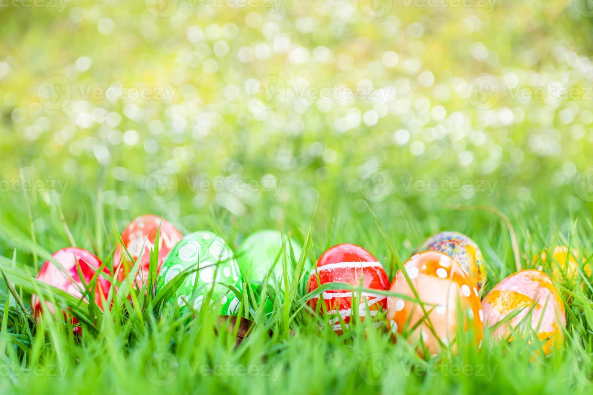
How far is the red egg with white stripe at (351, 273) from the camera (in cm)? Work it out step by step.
Edge pixels: (341, 243), (341, 332)
Physical size ≈ 4.6 cm
Size in the image = 332 - 243 = 89 px
Focal length ≈ 1370 px
Distance = focal length × physical size / size in the image = 1370 × 4.6 / 89 = 70.8 cm
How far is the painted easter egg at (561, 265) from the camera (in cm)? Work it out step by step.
Edge pixels: (545, 248), (589, 277)
Physical size ≈ 2.9 cm
Size in the image = √((589 - 545)² + (277 - 248)²) = 53 px
Distance = focal length × physical size / size in the image = 1370 × 2.9 / 53 = 75.0 cm
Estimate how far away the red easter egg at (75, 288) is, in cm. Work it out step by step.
Edge pixels: (95, 255), (73, 331)
Physical size ≈ 4.2 cm
Size in the image = √((95 - 73)² + (331 - 255)²) = 79 px
Distance = focal length × physical size / size in the image = 1370 × 4.2 / 79 = 72.8 cm
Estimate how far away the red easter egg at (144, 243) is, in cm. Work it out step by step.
Edge pixels: (163, 218), (119, 281)
Physical size ≈ 4.3 cm
Size in the image = √((163 - 119)² + (281 - 218)²) = 77 px
Distance = focal length × physical size / size in the image = 1370 × 4.3 / 77 = 76.5 cm
